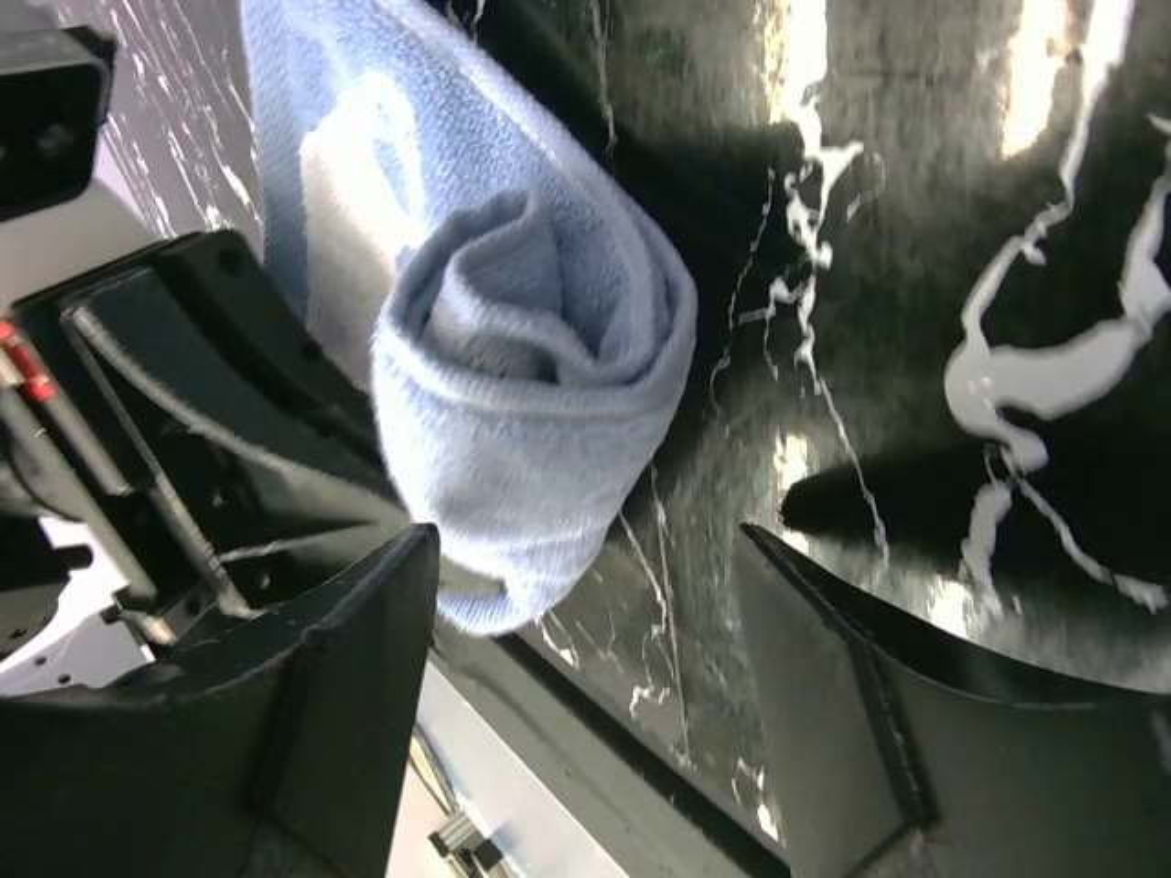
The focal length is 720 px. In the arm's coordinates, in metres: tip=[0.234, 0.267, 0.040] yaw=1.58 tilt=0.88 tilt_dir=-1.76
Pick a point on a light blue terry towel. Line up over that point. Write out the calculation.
Light blue terry towel: pixel (522, 403)
Going straight down, the gripper lands at: (690, 472)
Error right in the picture ≈ -0.009 m
Error up in the picture ≈ 0.034 m
Picture right, in the arm's axes = (cos(yaw), sin(yaw)) = (cos(1.58), sin(1.58)) = (-0.009, 1.000)
Picture up, in the arm's axes = (-sin(yaw), cos(yaw)) = (-1.000, -0.009)
Move = error right × picture right + error up × picture up = -0.009 × (-0.009, 1.000) + 0.034 × (-1.000, -0.009) = (-0.034, -0.009) m
Target = tip + move = (0.234, 0.267) + (-0.034, -0.009) = (0.200, 0.258) m
Length of the move = √((-0.034)² + (-0.009)²) = 0.035 m
Lined up to begin with (within 0.02 m)? 0.035 ≥ 0.02, so no
